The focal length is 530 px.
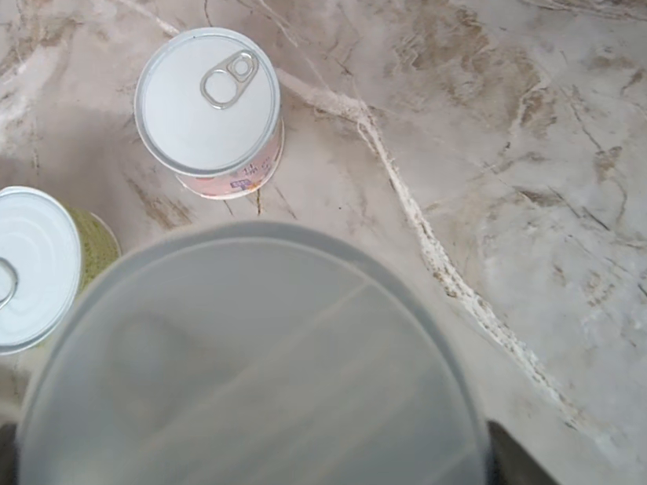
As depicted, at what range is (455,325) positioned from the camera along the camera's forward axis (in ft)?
1.024

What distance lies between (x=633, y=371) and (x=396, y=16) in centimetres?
22.3

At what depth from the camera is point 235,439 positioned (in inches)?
3.24

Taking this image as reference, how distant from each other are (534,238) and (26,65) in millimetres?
329

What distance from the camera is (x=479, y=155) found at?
32.1 cm

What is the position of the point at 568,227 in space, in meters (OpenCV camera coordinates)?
(0.134, -0.011, 0.319)

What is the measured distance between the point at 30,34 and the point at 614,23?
37.3 centimetres

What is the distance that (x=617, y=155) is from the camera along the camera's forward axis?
1.064 feet

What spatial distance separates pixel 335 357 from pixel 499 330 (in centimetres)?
24.6

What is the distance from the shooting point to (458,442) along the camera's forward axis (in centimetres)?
8.7

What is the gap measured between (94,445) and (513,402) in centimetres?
26.9

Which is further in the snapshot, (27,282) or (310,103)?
(310,103)

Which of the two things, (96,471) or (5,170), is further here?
(5,170)

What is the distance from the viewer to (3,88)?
314mm

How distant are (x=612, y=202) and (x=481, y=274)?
0.084 metres

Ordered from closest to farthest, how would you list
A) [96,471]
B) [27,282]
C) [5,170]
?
[96,471], [27,282], [5,170]

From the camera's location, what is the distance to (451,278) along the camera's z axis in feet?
1.030

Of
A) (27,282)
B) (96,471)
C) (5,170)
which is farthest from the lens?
(5,170)

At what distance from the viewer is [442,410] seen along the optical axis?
87 mm

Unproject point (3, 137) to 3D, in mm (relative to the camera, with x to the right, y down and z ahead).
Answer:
(-206, -62, 311)

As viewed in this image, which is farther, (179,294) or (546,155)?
(546,155)

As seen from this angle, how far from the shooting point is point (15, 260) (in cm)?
24.6

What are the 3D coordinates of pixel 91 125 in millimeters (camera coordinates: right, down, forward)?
(-148, -70, 314)
